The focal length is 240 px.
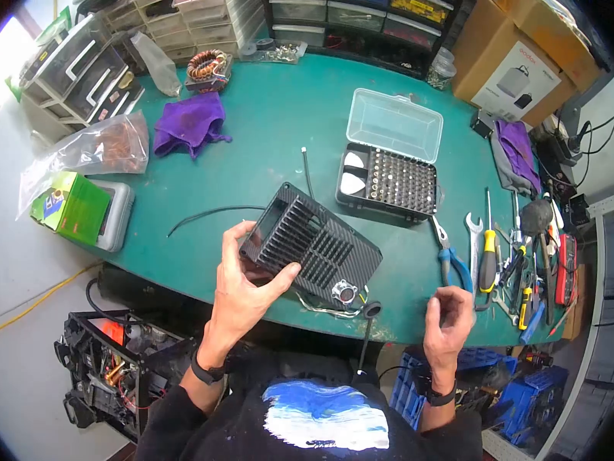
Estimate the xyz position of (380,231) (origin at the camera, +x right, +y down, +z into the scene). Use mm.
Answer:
(113, 1, 351)

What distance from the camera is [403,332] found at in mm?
326

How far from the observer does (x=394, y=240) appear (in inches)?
13.81

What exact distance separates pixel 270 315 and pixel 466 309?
0.923 feet

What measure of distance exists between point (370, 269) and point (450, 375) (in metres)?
0.231

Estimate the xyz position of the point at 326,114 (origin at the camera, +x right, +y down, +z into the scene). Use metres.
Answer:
(0.036, -0.212, 0.395)

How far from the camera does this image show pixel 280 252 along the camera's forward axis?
25.8cm

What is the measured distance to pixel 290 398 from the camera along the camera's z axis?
25.7 centimetres

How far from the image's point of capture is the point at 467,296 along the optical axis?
256 millimetres

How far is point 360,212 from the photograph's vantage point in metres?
0.355

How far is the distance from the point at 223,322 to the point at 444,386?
1.159ft

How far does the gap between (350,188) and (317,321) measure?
199 millimetres

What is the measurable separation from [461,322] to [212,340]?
13.10 inches

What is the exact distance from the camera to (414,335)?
326 mm

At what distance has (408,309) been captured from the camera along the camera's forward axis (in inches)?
13.10

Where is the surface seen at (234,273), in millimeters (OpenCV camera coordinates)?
(-83, 48, 257)

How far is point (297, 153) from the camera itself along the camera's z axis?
375 mm
